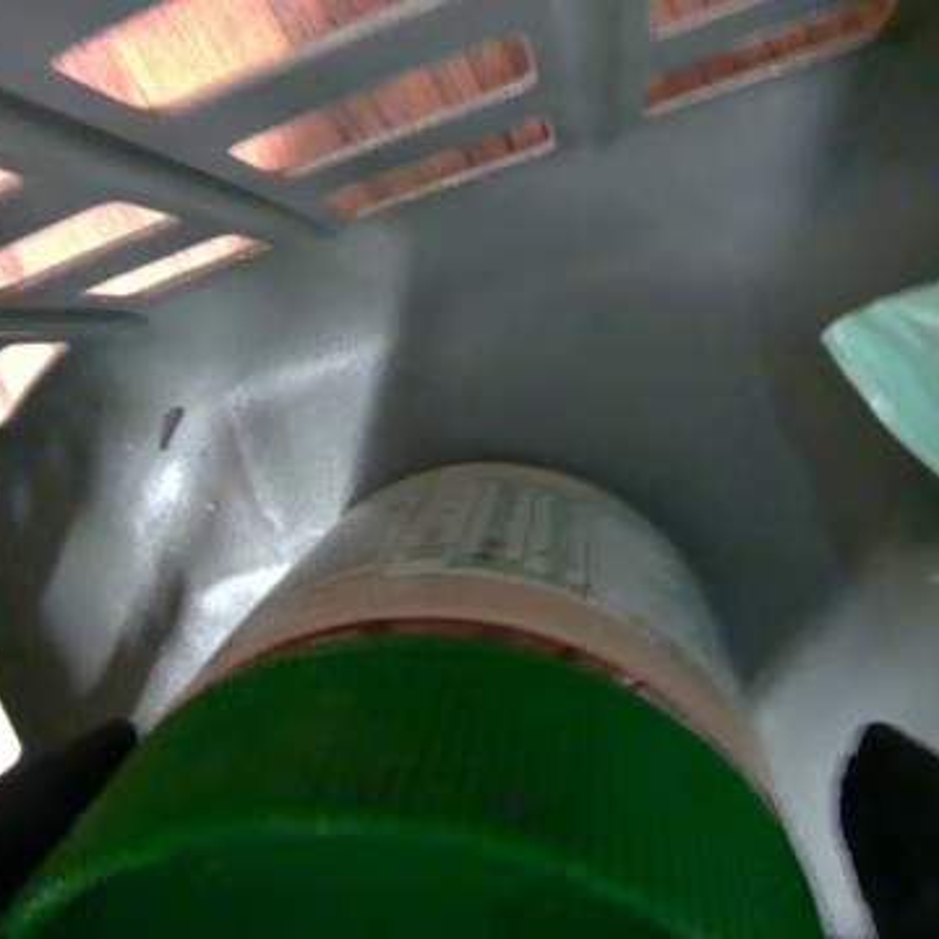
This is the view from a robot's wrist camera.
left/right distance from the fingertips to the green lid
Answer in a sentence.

The lateral move that lines the hand up with the green lid is 0.4 cm to the left.

